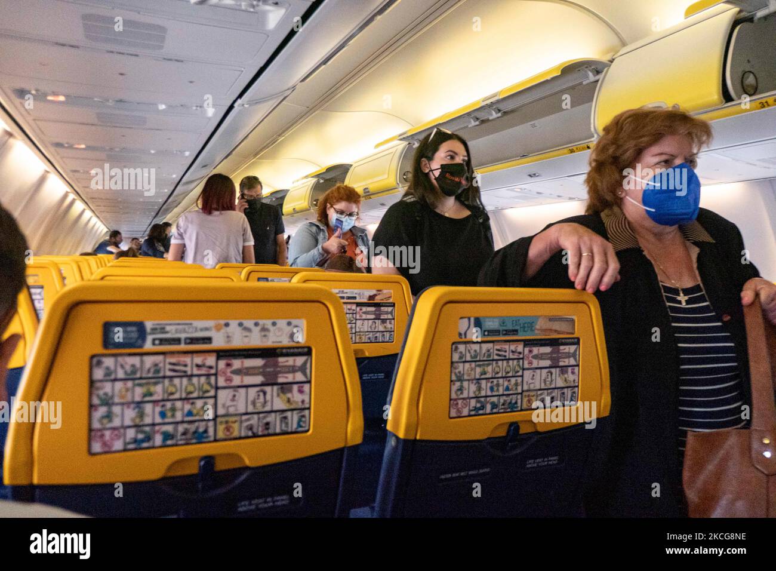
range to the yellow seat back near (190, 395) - 0.91 m
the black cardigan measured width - 0.54 m
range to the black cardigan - 1.20 m
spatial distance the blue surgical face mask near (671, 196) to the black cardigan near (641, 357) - 0.32 m
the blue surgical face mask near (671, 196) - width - 0.12 m
